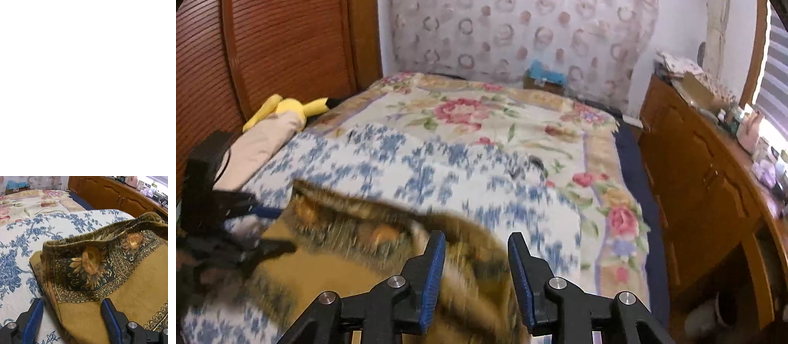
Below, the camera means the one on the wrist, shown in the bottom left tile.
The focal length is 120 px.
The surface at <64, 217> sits 0.257 m from the camera.
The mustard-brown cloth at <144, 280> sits 0.137 m from the camera.
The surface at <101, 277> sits 0.136 m from the camera.
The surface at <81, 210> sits 0.958 m from the camera.
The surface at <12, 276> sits 0.134 m from the camera.
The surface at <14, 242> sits 0.174 m from the camera.
